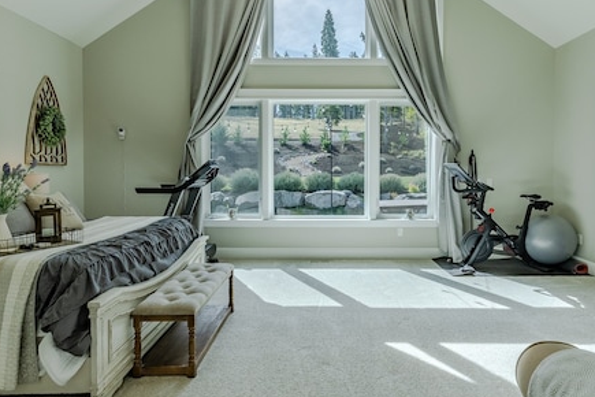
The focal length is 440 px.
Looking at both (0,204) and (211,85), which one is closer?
(0,204)

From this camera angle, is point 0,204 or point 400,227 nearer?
point 0,204

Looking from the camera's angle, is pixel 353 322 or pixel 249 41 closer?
pixel 353 322

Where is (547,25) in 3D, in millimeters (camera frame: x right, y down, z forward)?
(3222, -2226, 5310)

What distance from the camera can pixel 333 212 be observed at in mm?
6214

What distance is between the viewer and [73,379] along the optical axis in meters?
2.48

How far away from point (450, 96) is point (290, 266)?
3.15 m

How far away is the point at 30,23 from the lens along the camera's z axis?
4.97m

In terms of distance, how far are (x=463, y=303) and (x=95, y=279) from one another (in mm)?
3206

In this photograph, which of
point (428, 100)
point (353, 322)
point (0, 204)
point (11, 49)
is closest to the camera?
point (0, 204)

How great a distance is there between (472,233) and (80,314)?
447cm

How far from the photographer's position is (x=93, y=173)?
6188mm

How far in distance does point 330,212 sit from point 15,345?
172 inches

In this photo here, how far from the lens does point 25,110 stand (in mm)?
5003

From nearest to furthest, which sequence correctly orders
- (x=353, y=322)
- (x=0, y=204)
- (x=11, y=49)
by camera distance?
(x=0, y=204) < (x=353, y=322) < (x=11, y=49)

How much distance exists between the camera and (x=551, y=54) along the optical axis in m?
5.72

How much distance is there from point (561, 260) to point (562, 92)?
222 centimetres

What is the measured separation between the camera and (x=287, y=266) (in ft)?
18.5

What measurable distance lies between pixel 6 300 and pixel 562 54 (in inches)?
253

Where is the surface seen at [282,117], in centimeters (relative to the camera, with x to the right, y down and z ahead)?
(-21, -116, 615)

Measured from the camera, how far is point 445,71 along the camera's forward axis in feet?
19.0

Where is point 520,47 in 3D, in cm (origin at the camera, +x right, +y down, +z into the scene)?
(306, -208, 571)

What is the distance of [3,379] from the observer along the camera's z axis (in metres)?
2.33
